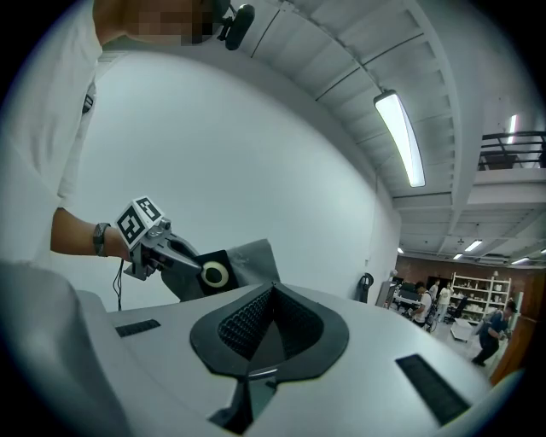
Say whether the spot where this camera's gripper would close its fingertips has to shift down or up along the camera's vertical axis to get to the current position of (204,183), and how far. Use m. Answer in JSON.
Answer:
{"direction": "up", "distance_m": 0.226}

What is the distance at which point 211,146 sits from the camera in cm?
55.6

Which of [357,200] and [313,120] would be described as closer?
[313,120]

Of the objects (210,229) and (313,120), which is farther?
(313,120)

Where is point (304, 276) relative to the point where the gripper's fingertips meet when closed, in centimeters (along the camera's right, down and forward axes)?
(21.2, 33.8, 73.7)

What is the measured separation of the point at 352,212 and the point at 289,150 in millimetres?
839

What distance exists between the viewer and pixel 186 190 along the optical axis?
512mm

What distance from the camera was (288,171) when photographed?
776mm

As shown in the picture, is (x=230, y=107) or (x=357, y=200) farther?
(x=357, y=200)

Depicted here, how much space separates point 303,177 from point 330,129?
68.4cm

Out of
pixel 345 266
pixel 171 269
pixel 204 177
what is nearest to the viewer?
pixel 171 269

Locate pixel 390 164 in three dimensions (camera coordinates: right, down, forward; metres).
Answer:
(1.543, -0.742, 1.298)

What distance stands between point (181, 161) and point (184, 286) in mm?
545

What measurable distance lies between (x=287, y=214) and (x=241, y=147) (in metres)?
0.461

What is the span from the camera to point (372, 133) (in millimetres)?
1041

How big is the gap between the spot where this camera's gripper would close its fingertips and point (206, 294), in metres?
0.216

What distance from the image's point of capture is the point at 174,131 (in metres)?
0.463

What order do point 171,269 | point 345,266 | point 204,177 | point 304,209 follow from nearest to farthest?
point 171,269
point 204,177
point 304,209
point 345,266

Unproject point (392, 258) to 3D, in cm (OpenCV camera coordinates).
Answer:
(234.5, 76.6, 199.4)

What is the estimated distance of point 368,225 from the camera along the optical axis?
1.317 meters

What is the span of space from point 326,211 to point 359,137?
3.485 ft

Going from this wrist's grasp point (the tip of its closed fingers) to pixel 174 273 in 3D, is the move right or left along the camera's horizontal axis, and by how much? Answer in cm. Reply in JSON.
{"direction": "left", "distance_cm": 20.2}

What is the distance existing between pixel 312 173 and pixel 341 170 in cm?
40.0

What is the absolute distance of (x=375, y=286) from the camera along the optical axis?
1.580 meters

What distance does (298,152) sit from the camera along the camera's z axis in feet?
2.675

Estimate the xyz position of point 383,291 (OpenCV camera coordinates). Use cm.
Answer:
(192.4, 126.6, 170.0)

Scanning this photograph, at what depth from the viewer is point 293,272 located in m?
0.797
